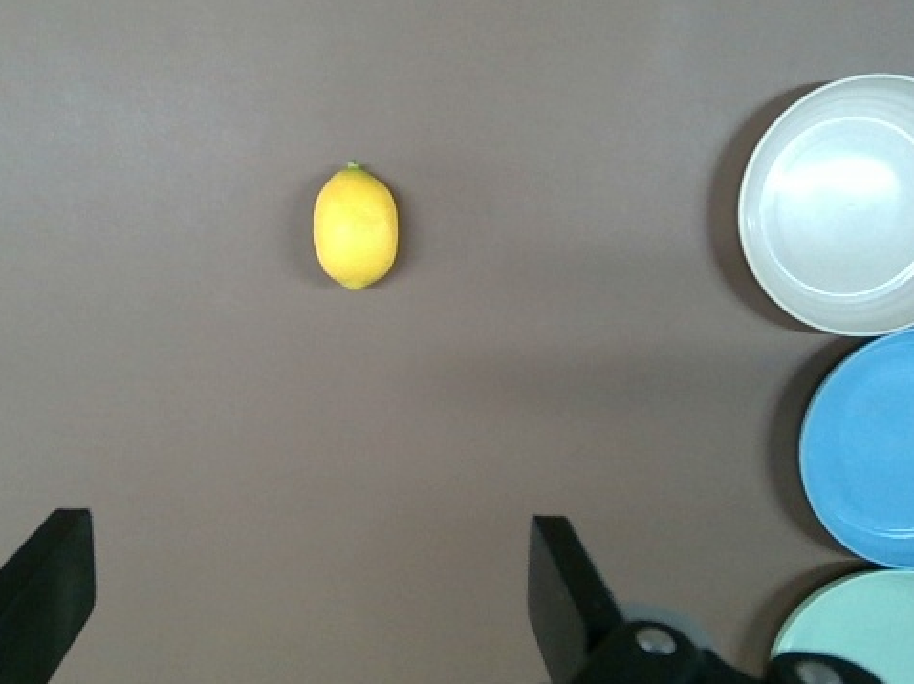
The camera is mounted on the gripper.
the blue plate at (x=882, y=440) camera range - 23.3 inches
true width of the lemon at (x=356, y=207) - 2.3 inches
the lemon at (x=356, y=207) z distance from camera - 20.7 inches
